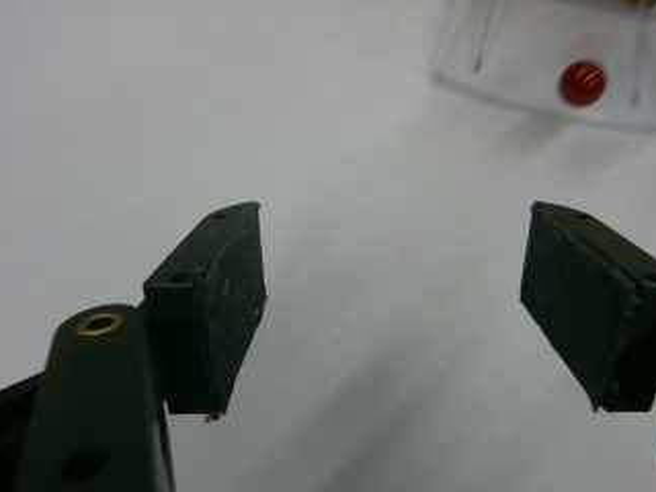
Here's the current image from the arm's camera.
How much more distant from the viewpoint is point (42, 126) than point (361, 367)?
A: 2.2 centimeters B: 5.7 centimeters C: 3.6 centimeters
B: 5.7 centimeters

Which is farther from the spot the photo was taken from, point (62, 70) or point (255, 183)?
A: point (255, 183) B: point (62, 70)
B: point (62, 70)

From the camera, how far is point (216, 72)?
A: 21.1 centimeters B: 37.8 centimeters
A: 21.1 centimeters

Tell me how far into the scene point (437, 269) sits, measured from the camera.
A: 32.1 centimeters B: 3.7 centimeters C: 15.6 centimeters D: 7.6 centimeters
C: 15.6 centimeters

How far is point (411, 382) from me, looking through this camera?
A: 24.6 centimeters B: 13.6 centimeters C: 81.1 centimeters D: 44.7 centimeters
B: 13.6 centimeters

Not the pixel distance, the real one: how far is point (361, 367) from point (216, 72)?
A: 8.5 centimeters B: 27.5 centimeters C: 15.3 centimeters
C: 15.3 centimeters

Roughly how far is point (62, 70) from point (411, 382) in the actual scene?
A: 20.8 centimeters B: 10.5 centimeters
A: 20.8 centimeters

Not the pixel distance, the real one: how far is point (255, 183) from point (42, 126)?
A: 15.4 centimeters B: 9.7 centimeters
B: 9.7 centimeters

